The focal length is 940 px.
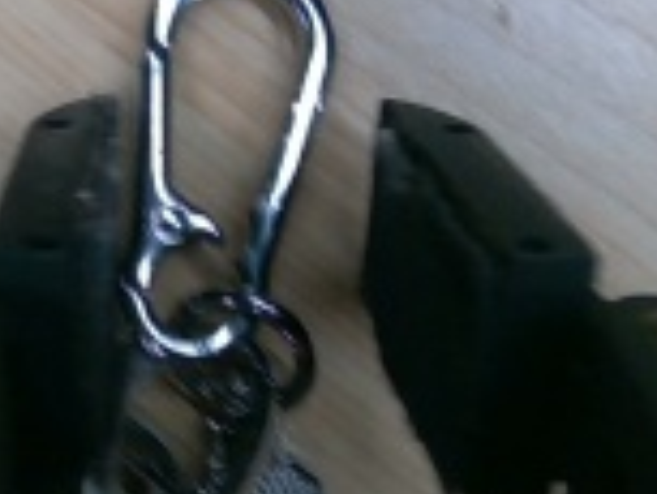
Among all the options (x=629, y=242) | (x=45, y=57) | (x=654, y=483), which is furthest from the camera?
(x=629, y=242)

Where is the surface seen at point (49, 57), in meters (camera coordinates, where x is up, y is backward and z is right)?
(0.022, -0.103, -0.032)

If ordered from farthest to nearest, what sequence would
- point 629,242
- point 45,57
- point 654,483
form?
point 629,242 → point 45,57 → point 654,483

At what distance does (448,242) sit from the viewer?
0.256ft

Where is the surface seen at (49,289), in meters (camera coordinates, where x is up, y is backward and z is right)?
(-0.003, -0.067, -0.020)

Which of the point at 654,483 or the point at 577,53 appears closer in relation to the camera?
the point at 654,483

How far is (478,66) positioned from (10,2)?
56 mm

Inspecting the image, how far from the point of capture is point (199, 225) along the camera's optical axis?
0.10 metres

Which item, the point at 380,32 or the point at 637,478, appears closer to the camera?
the point at 637,478

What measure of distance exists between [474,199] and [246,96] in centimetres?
3.9

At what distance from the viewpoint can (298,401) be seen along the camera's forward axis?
11.0 cm

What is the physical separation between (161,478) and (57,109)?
4.1 centimetres

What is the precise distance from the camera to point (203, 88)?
10.7 cm

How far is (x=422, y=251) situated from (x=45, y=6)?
0.171ft

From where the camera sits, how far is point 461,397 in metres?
0.08

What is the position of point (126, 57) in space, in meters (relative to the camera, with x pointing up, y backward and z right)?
(0.022, -0.105, -0.023)

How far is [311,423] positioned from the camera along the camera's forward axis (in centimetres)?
11.7

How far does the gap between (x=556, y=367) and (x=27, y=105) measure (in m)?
0.06

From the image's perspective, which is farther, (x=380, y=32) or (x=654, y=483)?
(x=380, y=32)

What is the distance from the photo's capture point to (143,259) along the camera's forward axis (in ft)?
0.30

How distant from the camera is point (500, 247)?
74 mm

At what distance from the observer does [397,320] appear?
89mm

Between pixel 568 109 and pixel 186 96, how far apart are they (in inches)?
1.83
